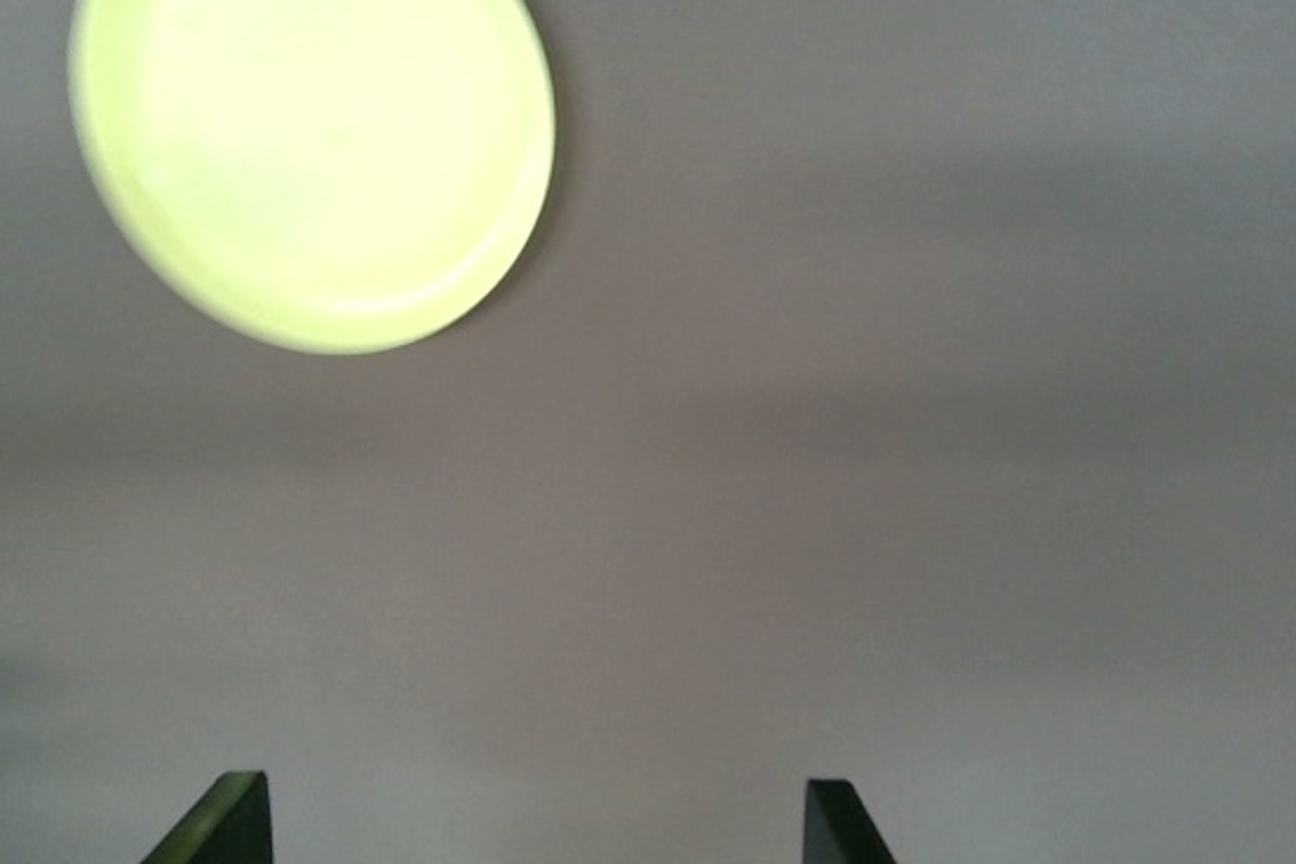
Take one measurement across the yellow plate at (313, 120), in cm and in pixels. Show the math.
Actual span ≈ 18.9 cm
Edges: (78, 129), (555, 129)
Apparent span = 555 - 78 = 477 px
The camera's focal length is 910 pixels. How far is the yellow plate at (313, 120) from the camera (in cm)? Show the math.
Distance = focal length * actual span / apparent span = 910 * 18.9 / 477 = 36.1 cm
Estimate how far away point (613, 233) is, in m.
0.394
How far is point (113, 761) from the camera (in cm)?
53.3
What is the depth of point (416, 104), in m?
0.366
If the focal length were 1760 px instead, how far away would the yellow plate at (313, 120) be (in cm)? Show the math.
Distance = focal length * actual span / apparent span = 1760 * 18.9 / 477 = 69.7 cm
